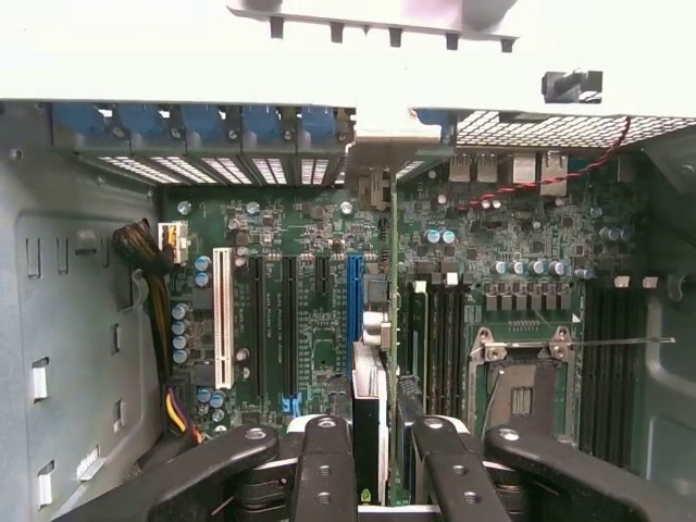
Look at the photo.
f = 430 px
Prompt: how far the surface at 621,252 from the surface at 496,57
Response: Best guess: 22.9 centimeters.

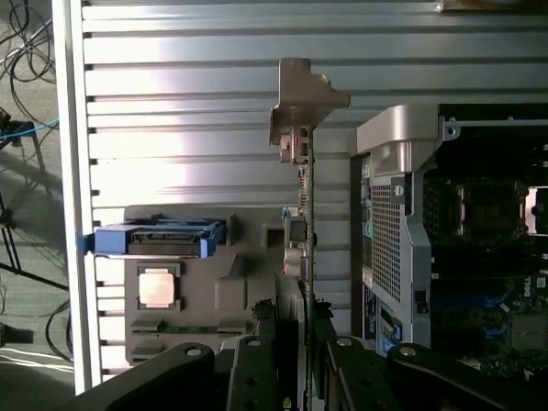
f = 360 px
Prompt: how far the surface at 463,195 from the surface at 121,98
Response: Best guess: 45.2 centimeters.

